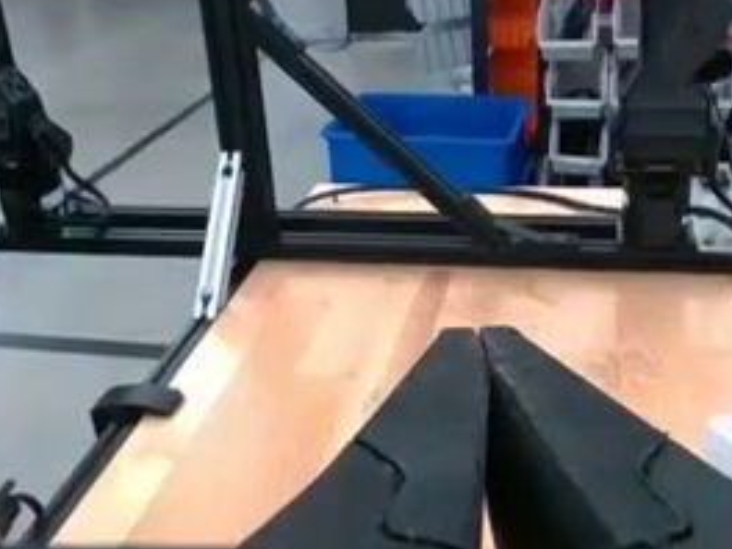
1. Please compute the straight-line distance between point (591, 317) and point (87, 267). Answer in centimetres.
249.6
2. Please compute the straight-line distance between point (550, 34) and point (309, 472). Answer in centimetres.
213.6
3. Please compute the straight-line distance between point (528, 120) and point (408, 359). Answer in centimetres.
215.5
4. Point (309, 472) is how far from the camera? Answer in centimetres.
57.3
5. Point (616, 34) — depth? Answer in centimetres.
236.0
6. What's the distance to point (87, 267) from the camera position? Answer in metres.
2.957
